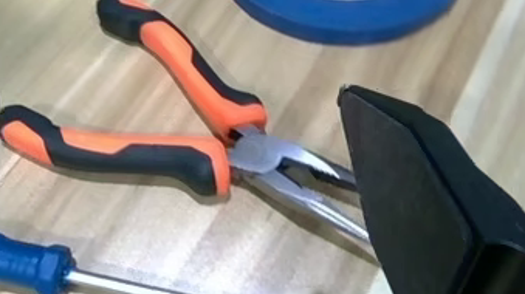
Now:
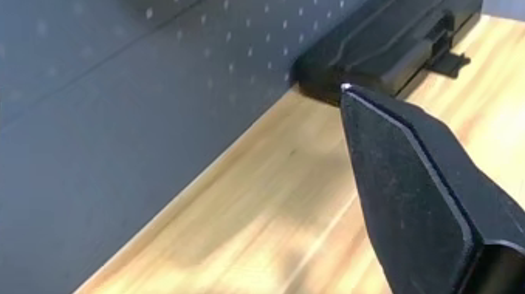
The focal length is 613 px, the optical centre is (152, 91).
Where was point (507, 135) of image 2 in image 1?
out of view
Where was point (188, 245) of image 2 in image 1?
out of view
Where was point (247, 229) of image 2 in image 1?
out of view
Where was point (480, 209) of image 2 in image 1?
on the gripper
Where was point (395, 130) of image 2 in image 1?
on the gripper
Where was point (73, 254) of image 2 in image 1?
out of view
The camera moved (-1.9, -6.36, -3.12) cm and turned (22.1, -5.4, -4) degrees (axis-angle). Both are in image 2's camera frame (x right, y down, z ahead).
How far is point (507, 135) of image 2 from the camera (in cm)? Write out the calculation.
In image 1: out of view, so can't triangulate
Estimated depth ≈ 48.2 cm
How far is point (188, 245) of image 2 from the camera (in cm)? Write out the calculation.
In image 1: out of view, so can't triangulate
Estimated depth ≈ 39.3 cm
